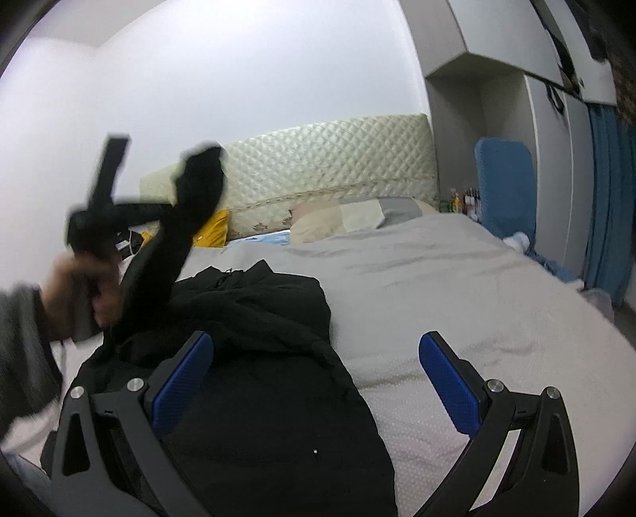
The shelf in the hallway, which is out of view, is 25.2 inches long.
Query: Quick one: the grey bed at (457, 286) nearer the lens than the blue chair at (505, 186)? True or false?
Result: true
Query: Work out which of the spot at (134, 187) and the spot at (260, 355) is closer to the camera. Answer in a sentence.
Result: Of the spot at (134, 187) and the spot at (260, 355), the lower depth value goes to the spot at (260, 355).
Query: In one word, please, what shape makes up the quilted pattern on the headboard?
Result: Diamond
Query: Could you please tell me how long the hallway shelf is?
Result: The hallway shelf is 25.2 inches long.
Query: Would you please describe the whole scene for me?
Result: This is a bedroom with a pale bed and a cream quilted headboard against a white wall. A black garment lies on the bed, and a person's hand on the left holds a dark device. Tall cabinets, a blue chair and a blue curtain are on the right, and two black gripper fingers with blue pads reach in from the bottom.
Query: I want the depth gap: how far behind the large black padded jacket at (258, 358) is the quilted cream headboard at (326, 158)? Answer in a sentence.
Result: The depth of the quilted cream headboard at (326, 158) minus the depth of the large black padded jacket at (258, 358) comes out to 77.5 cm.
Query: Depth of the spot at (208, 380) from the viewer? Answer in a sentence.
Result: Looking through the camera, the spot at (208, 380) is about 30.3 cm away.
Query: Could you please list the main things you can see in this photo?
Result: There is a bed with a headboard, a black garment, a hand holding a dark device, a blue chair, pillows, cabinets, a curtain and two gripper fingers.
